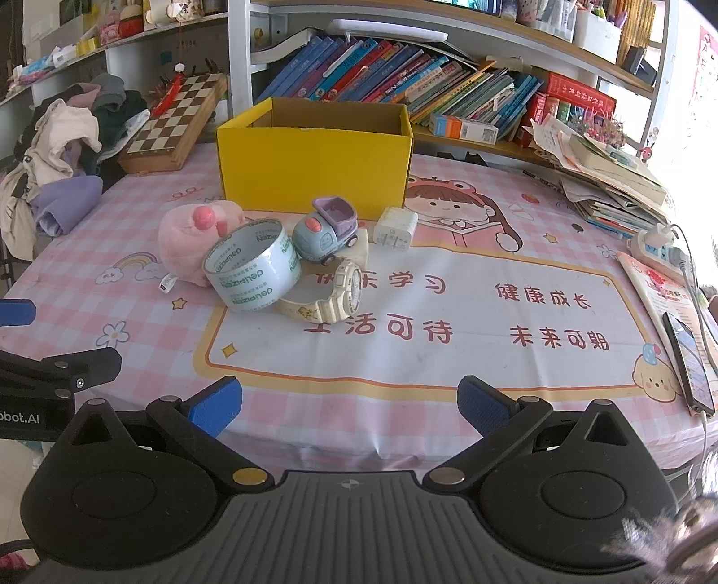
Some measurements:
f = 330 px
**Question:** Depth reading at the small toy truck at <324, 230>?
(A) 11.0 in
(B) 6.0 in
**Answer:** (A) 11.0 in

**Question:** Which one is closer to the lens, the spot at pixel <289, 108> or the yellow open box at <315, 166>, in this image?
(A) the yellow open box at <315, 166>
(B) the spot at pixel <289, 108>
**Answer:** (A) the yellow open box at <315, 166>

**Question:** How far is the cream wristwatch at <334, 296> from where the picture was taken?
(A) 5.9 in
(B) 10.6 in
(C) 19.2 in
**Answer:** (B) 10.6 in

**Question:** Report the depth value at the white charger at <395, 227>.
(A) 14.4 in
(B) 30.5 in
**Answer:** (A) 14.4 in

**Question:** Measure how far the cream wristwatch at <334, 296> and the small toy truck at <324, 230> are from each other.
(A) 4.5 in
(B) 2.3 in
**Answer:** (B) 2.3 in

